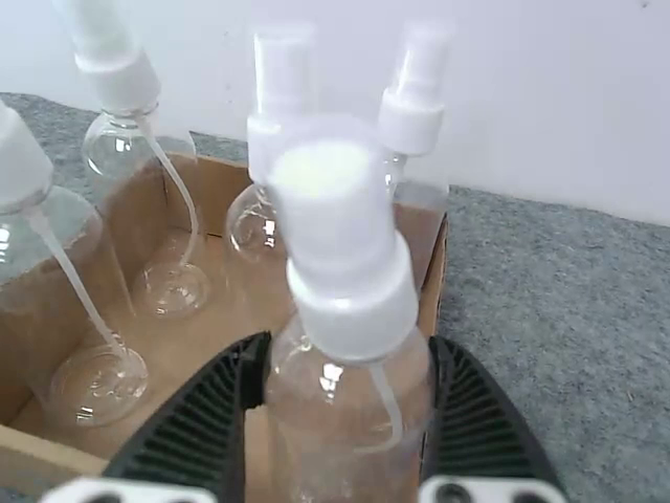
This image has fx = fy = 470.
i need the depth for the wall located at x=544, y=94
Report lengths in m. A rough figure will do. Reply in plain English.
The wall located at x=544, y=94 is at a depth of 0.31 m.
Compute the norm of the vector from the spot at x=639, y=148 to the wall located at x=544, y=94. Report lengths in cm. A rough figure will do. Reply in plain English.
The distance from the spot at x=639, y=148 to the wall located at x=544, y=94 is 7 cm.
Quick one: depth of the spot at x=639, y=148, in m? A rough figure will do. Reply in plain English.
The spot at x=639, y=148 lies at roughly 0.32 m from the camera.
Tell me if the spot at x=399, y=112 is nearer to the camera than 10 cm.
nope
